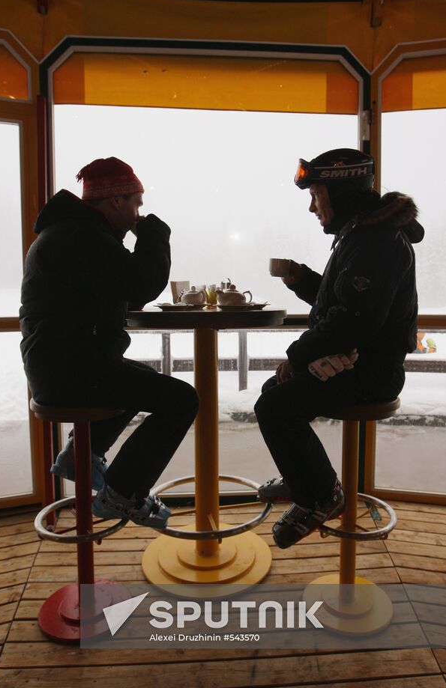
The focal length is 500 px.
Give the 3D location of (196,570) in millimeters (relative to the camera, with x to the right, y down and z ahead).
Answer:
(-113, 977, 2200)

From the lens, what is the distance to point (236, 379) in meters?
3.13

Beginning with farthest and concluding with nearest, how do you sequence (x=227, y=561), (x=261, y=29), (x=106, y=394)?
1. (x=261, y=29)
2. (x=227, y=561)
3. (x=106, y=394)

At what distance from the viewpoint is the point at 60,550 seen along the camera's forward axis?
2.46 meters

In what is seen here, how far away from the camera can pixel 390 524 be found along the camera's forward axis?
184cm

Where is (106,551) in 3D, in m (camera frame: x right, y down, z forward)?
(-0.56, 0.99, 2.44)

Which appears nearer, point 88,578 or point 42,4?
point 88,578

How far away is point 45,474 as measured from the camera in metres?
2.60

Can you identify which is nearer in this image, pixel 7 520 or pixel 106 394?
pixel 106 394

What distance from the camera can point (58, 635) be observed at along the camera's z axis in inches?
71.9

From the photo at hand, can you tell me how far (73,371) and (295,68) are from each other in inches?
82.5

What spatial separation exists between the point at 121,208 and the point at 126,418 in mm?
850

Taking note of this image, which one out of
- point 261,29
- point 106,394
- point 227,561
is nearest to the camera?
point 106,394

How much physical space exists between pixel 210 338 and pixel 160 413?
0.48 m

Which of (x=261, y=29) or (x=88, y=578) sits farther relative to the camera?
(x=261, y=29)

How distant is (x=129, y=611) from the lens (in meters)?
1.97

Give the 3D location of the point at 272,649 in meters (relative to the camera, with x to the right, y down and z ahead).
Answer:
(0.17, 1.07, 1.79)

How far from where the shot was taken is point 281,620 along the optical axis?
6.35ft

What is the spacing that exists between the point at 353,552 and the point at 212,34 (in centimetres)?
258

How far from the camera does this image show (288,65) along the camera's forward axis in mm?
2685

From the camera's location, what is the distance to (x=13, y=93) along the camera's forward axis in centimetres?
259

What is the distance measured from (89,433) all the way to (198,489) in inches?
25.8

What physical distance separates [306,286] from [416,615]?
1366mm
